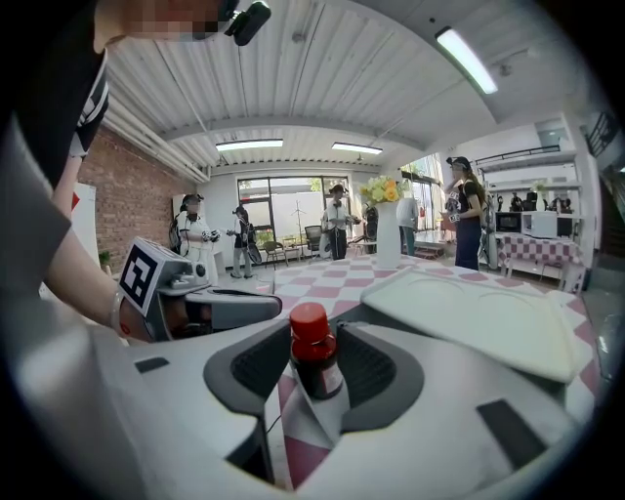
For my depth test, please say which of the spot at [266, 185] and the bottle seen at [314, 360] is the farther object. That's the spot at [266, 185].
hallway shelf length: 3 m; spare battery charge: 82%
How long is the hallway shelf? 3 m
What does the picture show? A fisheye view of a gripper at a red-capped bottle over a checked tablecloth, with people standing in a bright room behind.
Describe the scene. A gripper's dark, curved jaws are around a small dark bottle with a red cap, above a table with a pink and white checked cloth. A pale tray and a white vase of yellow and orange flowers are on the table, and another gripper with a black and white square marker is at the left. Several people stand in the bright room behind, which has a brick wall, large windows and ceiling lights.
